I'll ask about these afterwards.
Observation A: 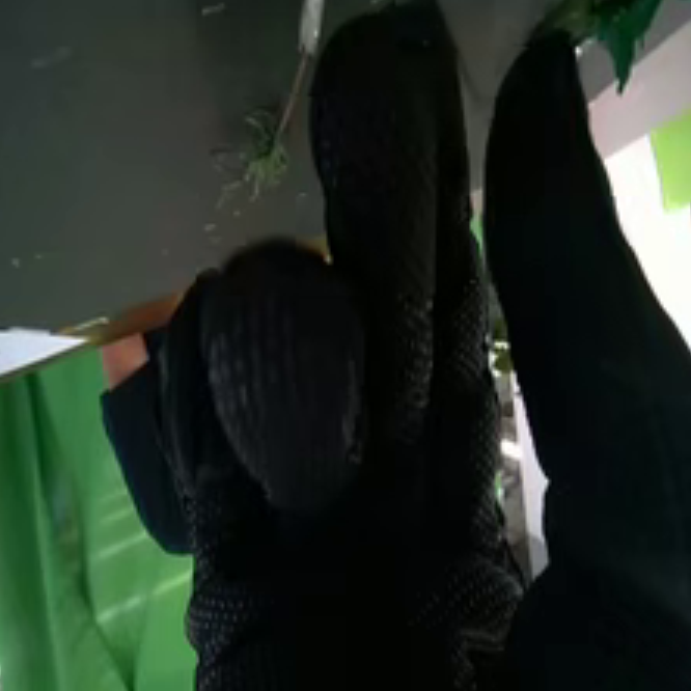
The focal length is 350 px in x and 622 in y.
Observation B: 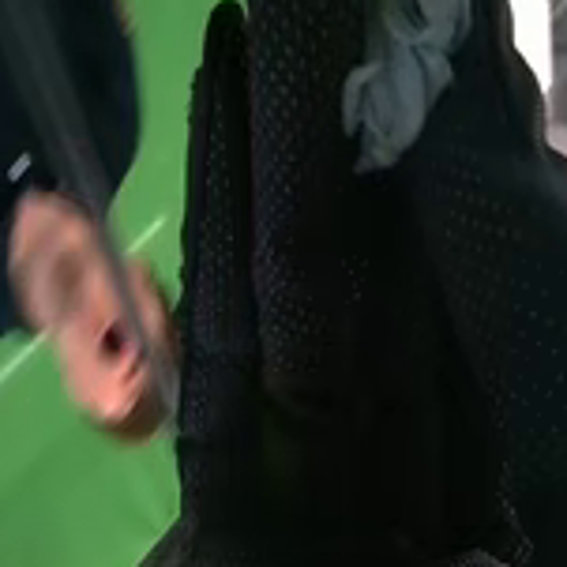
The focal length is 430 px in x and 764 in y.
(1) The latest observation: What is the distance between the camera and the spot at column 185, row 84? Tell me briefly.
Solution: Close to 117.3 cm.
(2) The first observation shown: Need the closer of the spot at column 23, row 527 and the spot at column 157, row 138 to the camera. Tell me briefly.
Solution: The spot at column 157, row 138 is nearer the lens.
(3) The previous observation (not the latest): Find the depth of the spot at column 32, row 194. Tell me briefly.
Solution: Its depth is about 13.3 cm.
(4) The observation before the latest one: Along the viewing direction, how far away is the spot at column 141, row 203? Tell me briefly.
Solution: The depth is 16.1 cm.
